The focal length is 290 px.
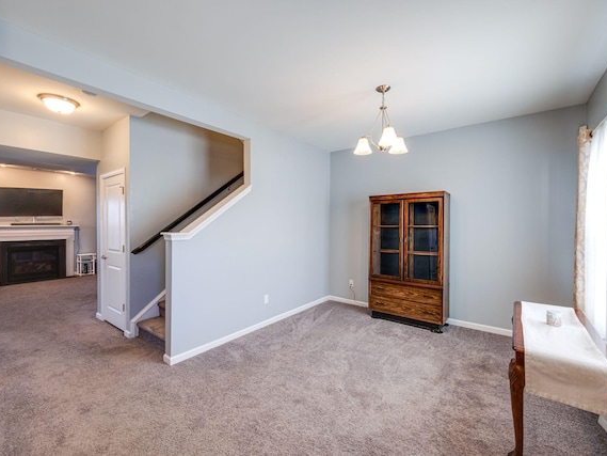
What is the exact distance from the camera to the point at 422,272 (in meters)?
3.71

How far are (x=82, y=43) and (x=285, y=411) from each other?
2.93 meters

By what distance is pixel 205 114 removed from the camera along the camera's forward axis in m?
2.93

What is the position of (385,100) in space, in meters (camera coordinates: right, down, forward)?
(0.81, -1.26, 2.88)

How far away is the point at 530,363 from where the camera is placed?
1.48m

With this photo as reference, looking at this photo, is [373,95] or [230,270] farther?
[230,270]

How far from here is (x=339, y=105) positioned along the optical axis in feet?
9.74

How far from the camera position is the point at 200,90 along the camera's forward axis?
2.66m

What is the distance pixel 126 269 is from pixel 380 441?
3.14m

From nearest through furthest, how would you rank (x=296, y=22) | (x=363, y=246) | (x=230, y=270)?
(x=296, y=22) → (x=230, y=270) → (x=363, y=246)

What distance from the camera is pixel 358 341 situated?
325 centimetres

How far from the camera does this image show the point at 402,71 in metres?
2.32

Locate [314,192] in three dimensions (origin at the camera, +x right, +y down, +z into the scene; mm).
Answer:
(163, -558, 4564)

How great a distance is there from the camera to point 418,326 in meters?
3.71

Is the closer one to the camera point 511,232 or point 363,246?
point 511,232

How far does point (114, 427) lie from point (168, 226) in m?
2.30

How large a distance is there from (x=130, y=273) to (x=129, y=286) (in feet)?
0.49

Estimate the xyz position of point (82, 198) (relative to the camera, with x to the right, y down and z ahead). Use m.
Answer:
(-5.67, -0.77, 7.24)

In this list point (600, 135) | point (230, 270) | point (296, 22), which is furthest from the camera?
point (230, 270)

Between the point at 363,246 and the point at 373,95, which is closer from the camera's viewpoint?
the point at 373,95

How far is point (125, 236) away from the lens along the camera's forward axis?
11.1 ft

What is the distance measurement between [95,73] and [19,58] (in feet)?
1.39

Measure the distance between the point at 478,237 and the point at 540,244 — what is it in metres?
0.59
